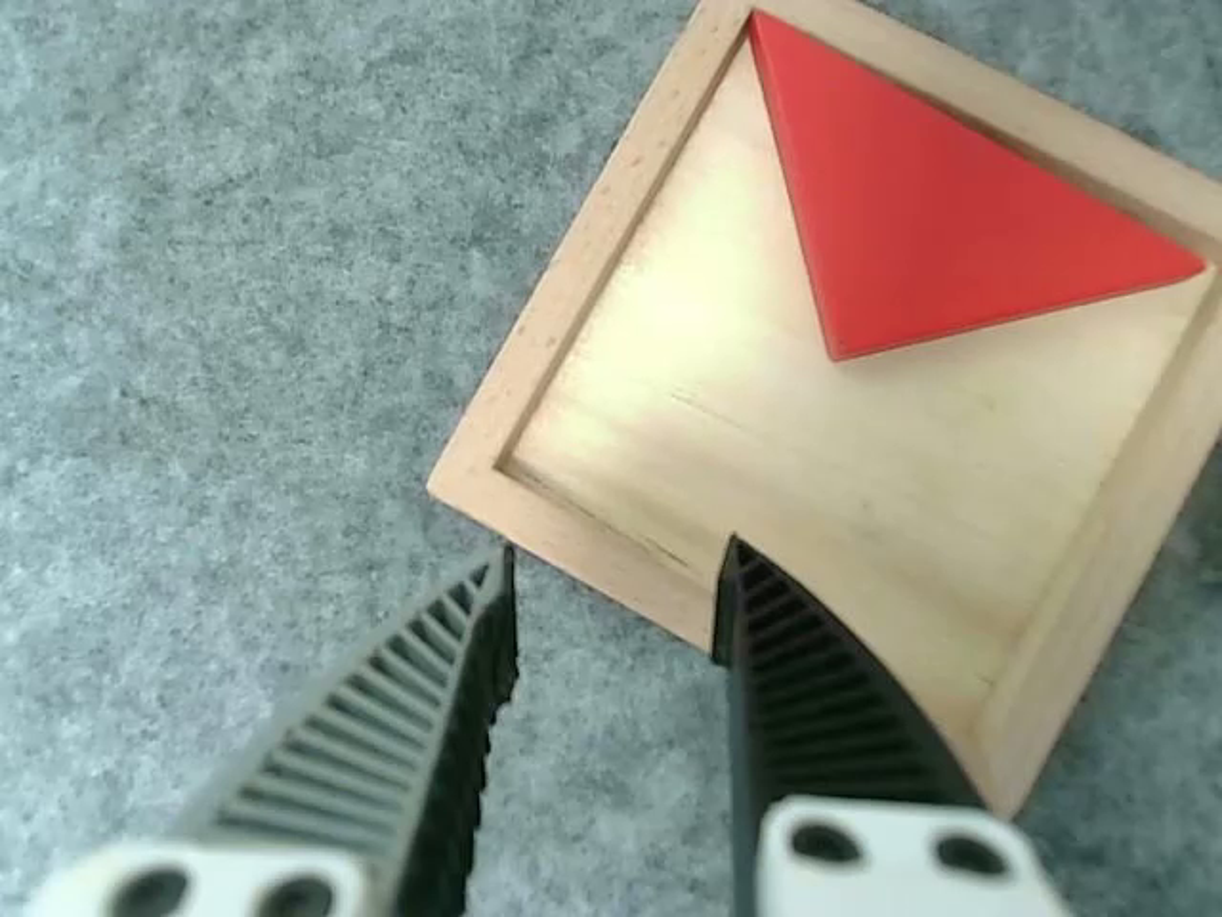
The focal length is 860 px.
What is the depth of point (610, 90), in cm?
17.7
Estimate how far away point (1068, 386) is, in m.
0.166
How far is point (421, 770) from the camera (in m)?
0.085
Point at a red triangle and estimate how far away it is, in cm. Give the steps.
Pixel: (936, 234)
Endpoints: (857, 354), (981, 134)
Apparent size = √((981 − 857)² + (354 − 134)²) = 253 px
Physical size ≈ 4.8 cm
Depth = focal length × physical size ÷ apparent size = 860 × 4.8 ÷ 253 = 16.3 cm
